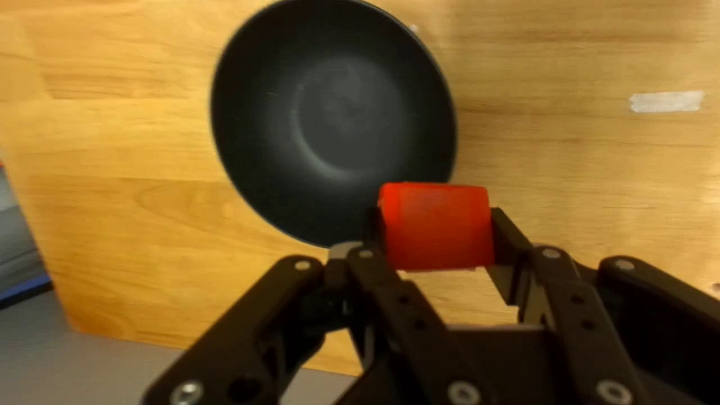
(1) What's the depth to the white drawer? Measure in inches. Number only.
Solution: no white drawer in view
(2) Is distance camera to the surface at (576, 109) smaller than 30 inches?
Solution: yep
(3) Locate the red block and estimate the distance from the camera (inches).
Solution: (439, 225), 6.0 inches
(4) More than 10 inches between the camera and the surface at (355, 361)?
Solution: yep
